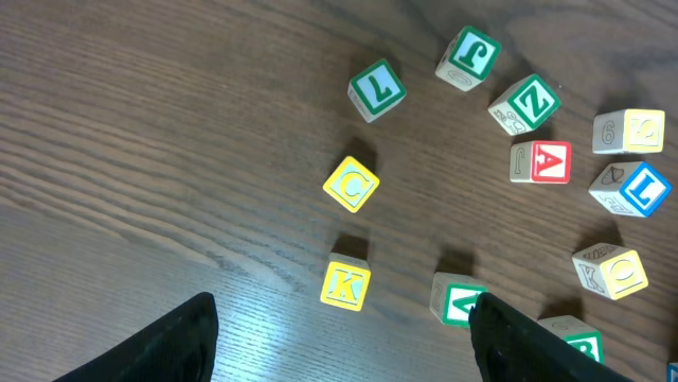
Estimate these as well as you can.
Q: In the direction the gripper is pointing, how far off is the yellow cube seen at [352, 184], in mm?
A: 148 mm
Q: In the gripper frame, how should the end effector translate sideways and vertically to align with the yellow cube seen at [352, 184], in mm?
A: 8 mm to the right, then 29 mm down
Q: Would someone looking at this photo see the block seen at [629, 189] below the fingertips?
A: no
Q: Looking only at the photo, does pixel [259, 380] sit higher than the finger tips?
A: no
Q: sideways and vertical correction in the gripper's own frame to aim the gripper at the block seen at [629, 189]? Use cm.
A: 21 cm to the right, then 4 cm down
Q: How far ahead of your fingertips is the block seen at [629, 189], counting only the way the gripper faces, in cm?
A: 15 cm
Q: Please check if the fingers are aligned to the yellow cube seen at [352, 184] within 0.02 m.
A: no
